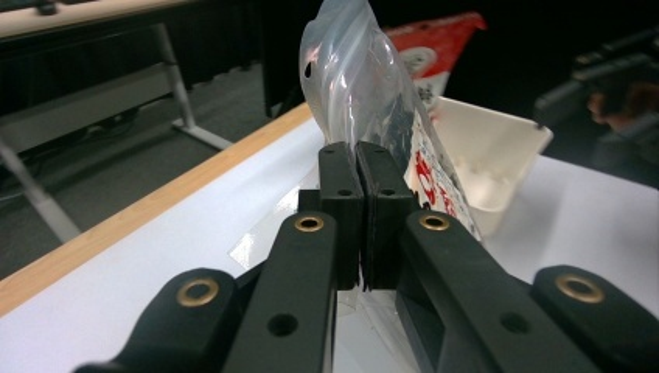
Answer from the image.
[request] nearer the camera? the surface at (x=622, y=249) or the surface at (x=588, y=125)
[reply] The surface at (x=622, y=249)
[request] nearer the camera? the surface at (x=100, y=70) or the surface at (x=465, y=274)
[reply] The surface at (x=465, y=274)
[request] nearer the camera? the surface at (x=165, y=215) or the surface at (x=221, y=97)
[reply] The surface at (x=165, y=215)
[request] Please determine how far apart the surface at (x=165, y=215) and the surface at (x=100, y=70) are. Report lengths in cm.
[reply] 167.5 centimeters
